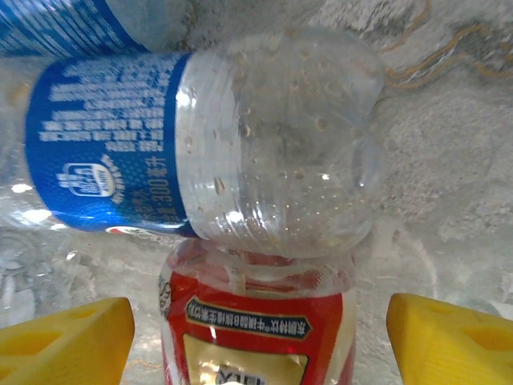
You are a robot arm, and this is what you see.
**Question:** Measure how far the red-labelled bottle located at (256, 329) is from the gripper's fingertips. (in cm)
**Answer:** Approx. 1.9 cm

**Question:** Looking at the image, how far left or right of the fingertips is the blue-labelled bottle located at (200, 136), in cm?
**Answer:** 1.4 cm left

**Question:** Can you tell how far the blue-labelled bottle located at (200, 136) is from the camera, in cm?
**Answer:** Approx. 7.1 cm

